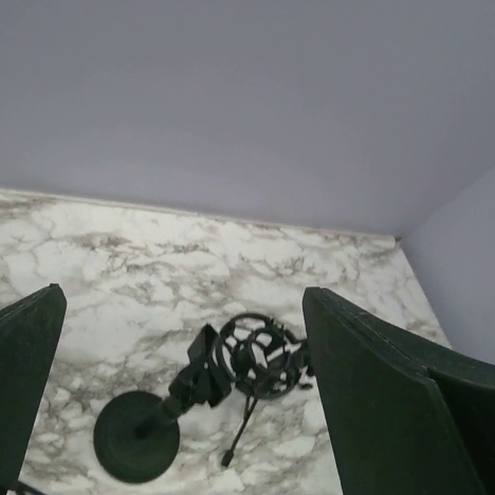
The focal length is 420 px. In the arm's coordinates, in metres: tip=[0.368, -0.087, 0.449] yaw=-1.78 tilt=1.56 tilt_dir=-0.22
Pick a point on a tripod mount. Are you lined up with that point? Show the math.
Tripod mount: pixel (131, 426)
Where the gripper would land if lowered vertically: (47, 490)
Offset right in the image ≈ 0.084 m
Offset up in the image ≈ 0.072 m
Image right, in the arm's axes = (cos(yaw), sin(yaw)) = (cos(-1.78), sin(-1.78)) = (-0.208, -0.978)
Image up, in the arm's axes = (-sin(yaw), cos(yaw)) = (0.978, -0.208)
Move = offset right · image right + offset up · image up = 0.084 · (-0.208, -0.978) + 0.072 · (0.978, -0.208) = (0.053, -0.097) m
Target = tip + move = (0.368, -0.087) + (0.053, -0.097) = (0.421, -0.184) m
Distance to move = √(0.053² + (-0.097)²) = 0.111 m
Lined up (within 0.02 m)? 0.111 ≥ 0.02, so no
